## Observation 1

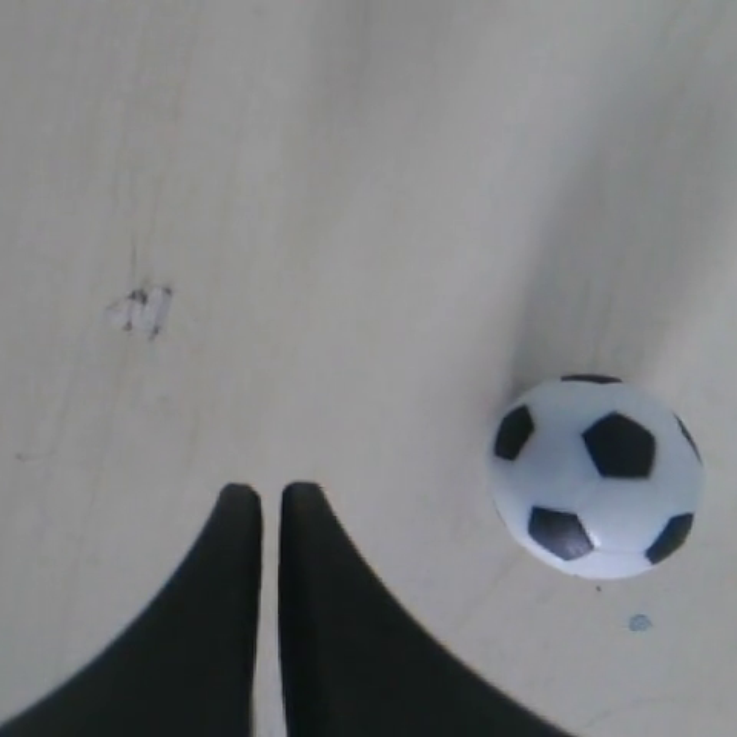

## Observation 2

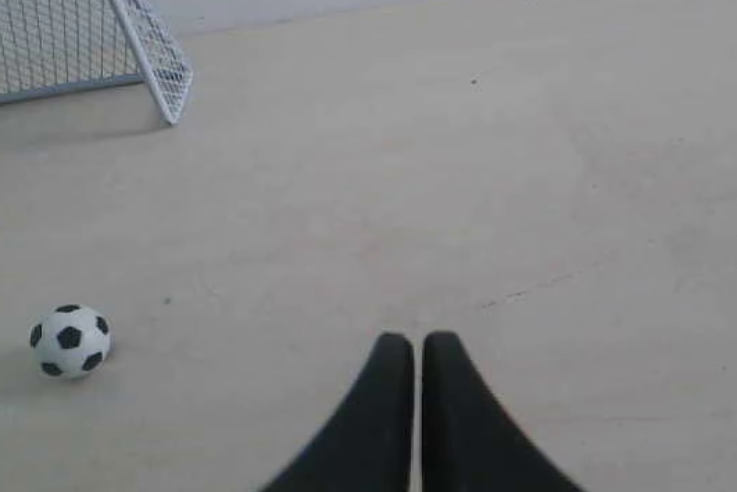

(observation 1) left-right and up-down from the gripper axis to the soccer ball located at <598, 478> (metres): right 0.051 / up 0.008
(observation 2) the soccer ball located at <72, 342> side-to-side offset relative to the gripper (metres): left 0.162
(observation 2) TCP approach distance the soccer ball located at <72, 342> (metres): 0.181
